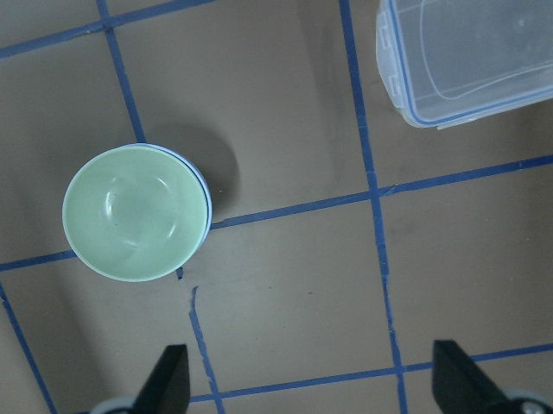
Prompt: What's the z-distance of pixel (250, 150) from the camera? Reply in plain English.
Response: Somewhere near 45.3 cm.

Prompt: Which of these is closer to the viewer: pixel (260, 289) or pixel (71, 240)? Reply in plain English.
Response: Closer: pixel (71, 240)

Prompt: Along the camera's optical axis, how much farther is pixel (136, 359) than pixel (76, 63)? Reply in plain English.
Response: About 10.7 cm.

